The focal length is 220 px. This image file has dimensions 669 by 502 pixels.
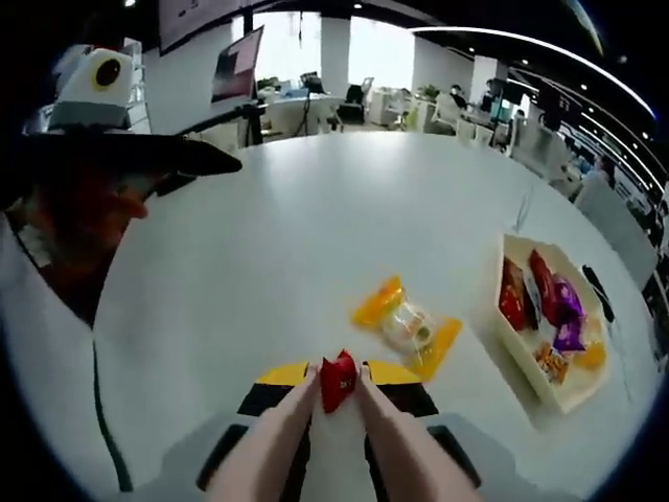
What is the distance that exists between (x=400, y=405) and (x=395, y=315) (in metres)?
0.090

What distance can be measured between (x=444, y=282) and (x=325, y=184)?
0.711 ft

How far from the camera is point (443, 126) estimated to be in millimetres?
2673

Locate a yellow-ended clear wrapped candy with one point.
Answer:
[407, 324]

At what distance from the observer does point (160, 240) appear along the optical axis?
0.225 metres

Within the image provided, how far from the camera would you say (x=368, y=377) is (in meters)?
0.088

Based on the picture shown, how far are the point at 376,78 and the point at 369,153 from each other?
4938mm

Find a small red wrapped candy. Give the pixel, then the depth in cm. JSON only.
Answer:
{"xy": [337, 382], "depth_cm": 11.3}

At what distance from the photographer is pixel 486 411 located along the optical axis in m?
0.106

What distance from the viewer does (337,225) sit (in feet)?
0.803

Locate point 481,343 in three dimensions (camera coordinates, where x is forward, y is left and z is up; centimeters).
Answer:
(14.6, -11.9, -7.0)

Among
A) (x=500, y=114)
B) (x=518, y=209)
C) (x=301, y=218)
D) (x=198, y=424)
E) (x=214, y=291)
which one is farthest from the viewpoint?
(x=500, y=114)

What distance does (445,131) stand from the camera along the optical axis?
2.959 meters

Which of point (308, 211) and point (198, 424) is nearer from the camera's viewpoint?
point (198, 424)

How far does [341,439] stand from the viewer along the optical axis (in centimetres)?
10.3

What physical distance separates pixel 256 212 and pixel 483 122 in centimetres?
385.4

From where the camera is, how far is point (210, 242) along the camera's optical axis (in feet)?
0.731

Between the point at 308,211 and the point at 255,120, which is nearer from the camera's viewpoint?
the point at 308,211

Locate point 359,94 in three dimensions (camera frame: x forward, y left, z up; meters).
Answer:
(1.800, -0.212, 1.690)

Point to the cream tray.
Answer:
(520, 350)
